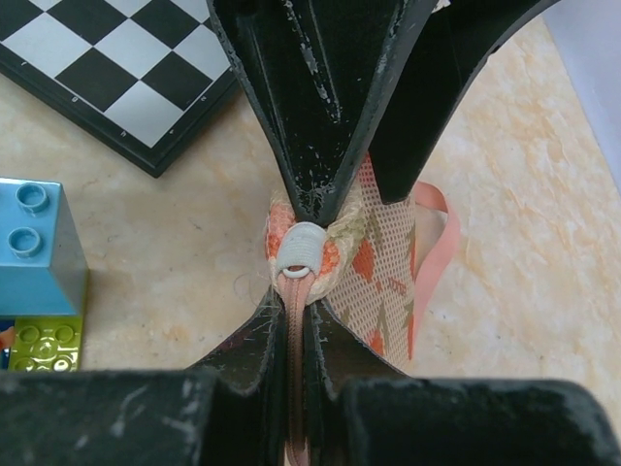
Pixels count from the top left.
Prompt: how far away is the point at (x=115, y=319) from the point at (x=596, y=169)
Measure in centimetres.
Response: The distance is about 50.8 centimetres.

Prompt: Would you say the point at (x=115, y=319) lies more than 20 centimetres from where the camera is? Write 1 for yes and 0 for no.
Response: 1

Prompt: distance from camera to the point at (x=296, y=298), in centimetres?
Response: The camera is 11.9 centimetres from the point at (x=296, y=298).

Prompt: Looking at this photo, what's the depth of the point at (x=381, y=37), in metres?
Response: The camera is 0.109 metres from the point at (x=381, y=37).

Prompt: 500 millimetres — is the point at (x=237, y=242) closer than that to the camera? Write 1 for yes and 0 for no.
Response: 1

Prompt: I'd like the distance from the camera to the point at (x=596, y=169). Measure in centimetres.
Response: Around 47.1 centimetres.

